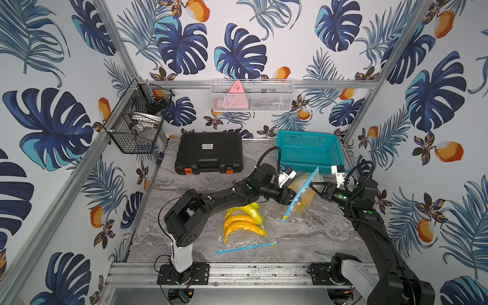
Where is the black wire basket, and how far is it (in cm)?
(134, 127), 85.8 cm
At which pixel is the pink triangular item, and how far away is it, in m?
(236, 96), 0.939 m
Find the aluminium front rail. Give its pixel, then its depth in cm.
(222, 274), 77.0 cm
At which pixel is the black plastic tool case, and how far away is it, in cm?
(198, 149), 110.1 cm
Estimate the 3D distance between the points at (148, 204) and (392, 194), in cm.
117.2
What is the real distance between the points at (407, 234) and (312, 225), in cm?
37.2
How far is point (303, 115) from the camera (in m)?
1.130
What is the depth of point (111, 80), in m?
0.790
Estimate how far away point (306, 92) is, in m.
1.013
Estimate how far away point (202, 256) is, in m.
0.811
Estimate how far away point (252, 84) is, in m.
0.932
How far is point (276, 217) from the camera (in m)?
0.917
